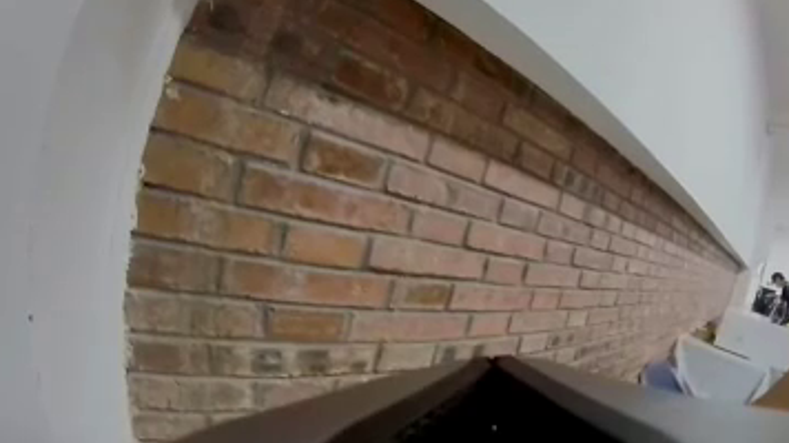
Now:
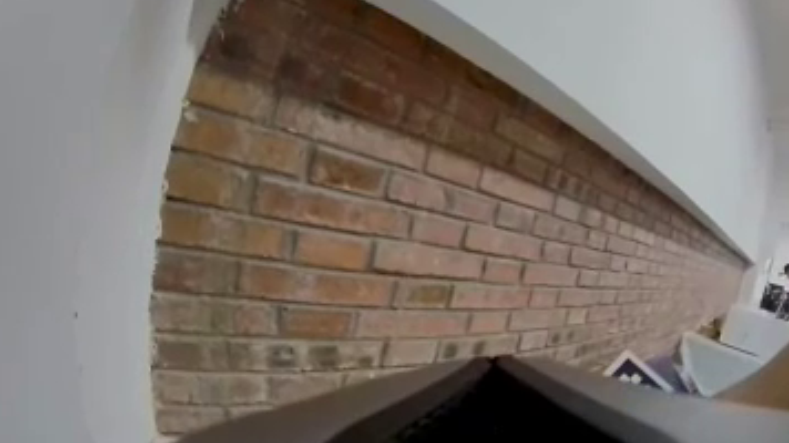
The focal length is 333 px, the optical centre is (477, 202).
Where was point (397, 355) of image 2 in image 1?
[392, 359]
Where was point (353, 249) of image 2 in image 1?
[348, 244]
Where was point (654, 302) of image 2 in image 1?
[653, 304]
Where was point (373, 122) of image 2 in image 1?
[373, 107]
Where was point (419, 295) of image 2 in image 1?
[418, 296]
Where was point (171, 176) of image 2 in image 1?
[149, 159]
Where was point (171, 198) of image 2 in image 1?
[148, 184]
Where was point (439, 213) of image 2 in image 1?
[441, 208]
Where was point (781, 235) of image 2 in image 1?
[775, 239]
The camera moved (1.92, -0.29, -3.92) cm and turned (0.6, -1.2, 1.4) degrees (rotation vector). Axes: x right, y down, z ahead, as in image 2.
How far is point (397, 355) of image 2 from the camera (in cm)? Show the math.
Same point in image 1: (392, 359)
Lens distortion: too large to triangulate
Estimated depth ≈ 56.6 cm
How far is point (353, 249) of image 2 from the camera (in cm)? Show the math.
Same point in image 1: (348, 244)
Lens distortion: small
Corrected for the turn = (348, 244) rotated by (-0.6, 1.2, -1.4) degrees = (357, 250)
Disparity in x = 357 - 353 = 4 px, too small to triangulate
Estimated depth ≈ 49.1 cm
